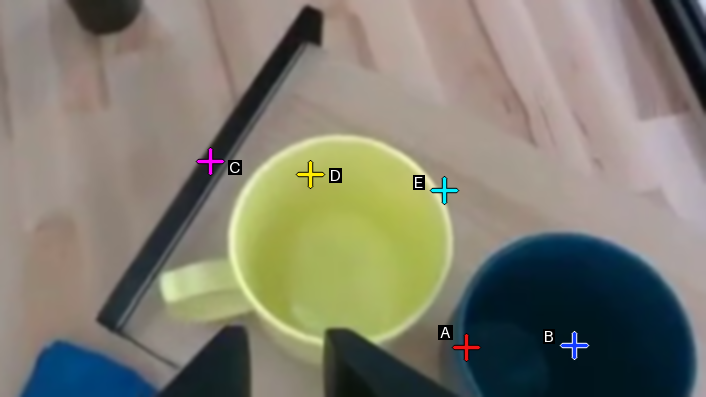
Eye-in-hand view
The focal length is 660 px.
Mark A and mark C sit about 15.8 centimeters from each other.
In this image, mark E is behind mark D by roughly 8.0 centimeters.
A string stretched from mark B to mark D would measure 13.7 centimeters.
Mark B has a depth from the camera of 30.5 centimeters.
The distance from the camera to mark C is 33.2 centimeters.
